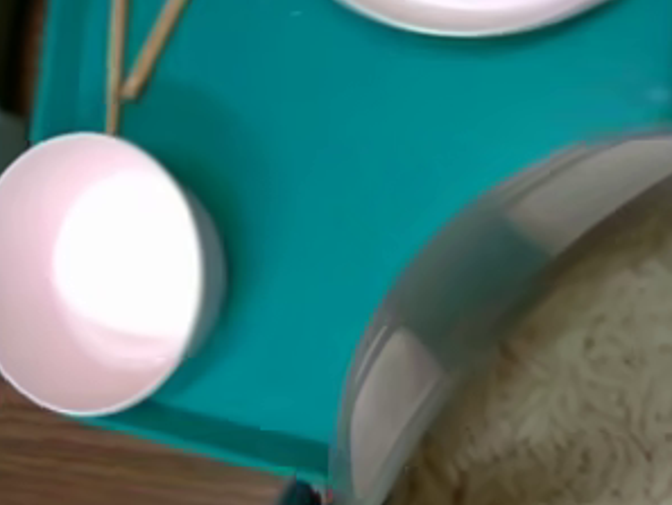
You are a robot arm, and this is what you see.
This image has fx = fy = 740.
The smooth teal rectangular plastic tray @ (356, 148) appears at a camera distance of 32.2 centimeters.
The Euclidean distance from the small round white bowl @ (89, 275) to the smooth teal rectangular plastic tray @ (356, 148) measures 14.1 centimeters.
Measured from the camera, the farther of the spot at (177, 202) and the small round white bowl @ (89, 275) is the small round white bowl @ (89, 275).
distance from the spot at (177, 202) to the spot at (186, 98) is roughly 7.5 centimeters
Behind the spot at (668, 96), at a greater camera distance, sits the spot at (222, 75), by 5.8 centimeters.
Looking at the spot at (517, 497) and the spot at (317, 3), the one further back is the spot at (317, 3).
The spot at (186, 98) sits 34.8 centimeters from the camera.
